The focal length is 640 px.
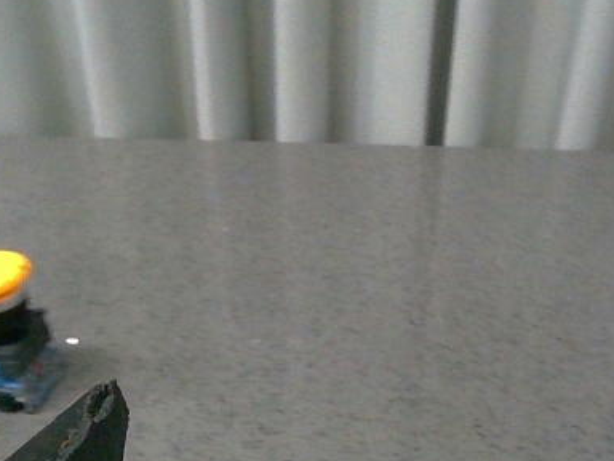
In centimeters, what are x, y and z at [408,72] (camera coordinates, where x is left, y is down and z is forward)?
(-10.3, -15.9, 64.8)

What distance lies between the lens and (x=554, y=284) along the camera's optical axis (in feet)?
1.38

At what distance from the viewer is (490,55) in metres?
0.64

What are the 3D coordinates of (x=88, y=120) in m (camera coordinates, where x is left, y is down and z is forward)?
(0.239, -0.120, 0.703)

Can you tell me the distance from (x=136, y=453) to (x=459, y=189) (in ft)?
1.19

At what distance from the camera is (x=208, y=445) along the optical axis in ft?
0.98

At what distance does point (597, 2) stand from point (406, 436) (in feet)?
1.58

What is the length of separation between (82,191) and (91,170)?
4.8 centimetres

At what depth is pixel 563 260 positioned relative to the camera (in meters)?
0.45

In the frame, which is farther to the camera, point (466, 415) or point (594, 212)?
point (594, 212)

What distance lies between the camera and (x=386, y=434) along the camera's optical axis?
30.5 cm

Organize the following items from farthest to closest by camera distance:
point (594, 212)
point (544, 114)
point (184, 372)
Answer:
point (544, 114) > point (594, 212) > point (184, 372)

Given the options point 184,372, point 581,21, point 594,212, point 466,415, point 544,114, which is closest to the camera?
point 466,415

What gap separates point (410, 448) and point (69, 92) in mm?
571

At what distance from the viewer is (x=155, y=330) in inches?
14.99

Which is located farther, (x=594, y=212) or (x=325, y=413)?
(x=594, y=212)

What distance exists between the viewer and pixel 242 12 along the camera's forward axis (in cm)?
65.2

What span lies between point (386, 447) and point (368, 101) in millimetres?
448

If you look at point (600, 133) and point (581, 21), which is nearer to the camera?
point (581, 21)

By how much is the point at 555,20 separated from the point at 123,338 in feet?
1.66

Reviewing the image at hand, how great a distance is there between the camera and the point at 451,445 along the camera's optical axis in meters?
0.30

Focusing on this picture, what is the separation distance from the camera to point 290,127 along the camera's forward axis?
0.68 meters

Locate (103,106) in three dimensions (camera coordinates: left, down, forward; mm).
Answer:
(215, -131, 679)
